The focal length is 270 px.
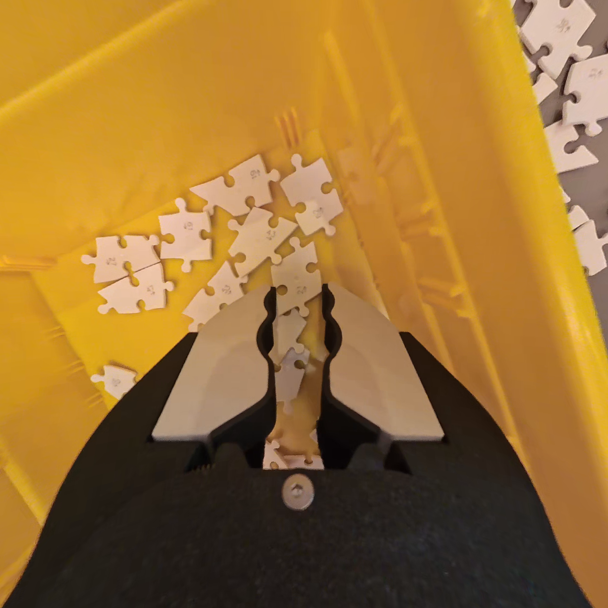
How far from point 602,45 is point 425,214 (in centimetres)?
14.6

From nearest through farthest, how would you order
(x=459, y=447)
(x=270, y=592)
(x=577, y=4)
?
(x=270, y=592), (x=459, y=447), (x=577, y=4)

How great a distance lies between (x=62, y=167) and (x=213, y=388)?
0.311ft

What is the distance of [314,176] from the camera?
13.4 centimetres

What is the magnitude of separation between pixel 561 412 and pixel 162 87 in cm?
13.0

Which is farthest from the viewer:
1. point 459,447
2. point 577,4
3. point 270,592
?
point 577,4

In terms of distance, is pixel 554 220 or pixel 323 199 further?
pixel 323 199

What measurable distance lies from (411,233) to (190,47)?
8.0cm

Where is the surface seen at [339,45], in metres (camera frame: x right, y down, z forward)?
(0.010, -0.075, 0.078)

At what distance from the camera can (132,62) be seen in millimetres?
70

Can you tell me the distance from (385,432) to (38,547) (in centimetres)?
6.8

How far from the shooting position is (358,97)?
0.080 metres

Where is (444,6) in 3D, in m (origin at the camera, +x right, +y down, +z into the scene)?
(0.022, -0.046, 0.042)

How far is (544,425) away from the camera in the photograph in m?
0.060

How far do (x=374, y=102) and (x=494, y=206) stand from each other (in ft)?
0.152

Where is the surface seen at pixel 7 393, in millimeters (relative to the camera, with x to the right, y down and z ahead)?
(-143, 43, 127)

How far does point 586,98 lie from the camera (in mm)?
122

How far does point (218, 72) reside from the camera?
0.270ft

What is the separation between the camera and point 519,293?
5.2 centimetres

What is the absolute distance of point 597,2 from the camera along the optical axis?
118mm

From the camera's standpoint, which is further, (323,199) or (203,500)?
(323,199)

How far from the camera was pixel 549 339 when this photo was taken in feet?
0.161

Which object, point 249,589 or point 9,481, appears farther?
point 9,481
